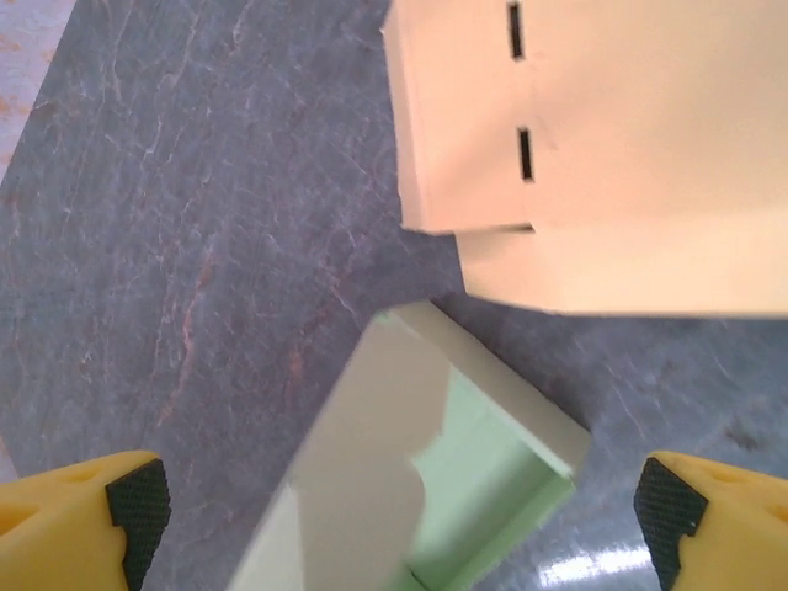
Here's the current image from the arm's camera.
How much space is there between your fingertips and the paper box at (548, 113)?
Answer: 0.143 metres.
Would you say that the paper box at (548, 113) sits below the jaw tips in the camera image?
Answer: No.
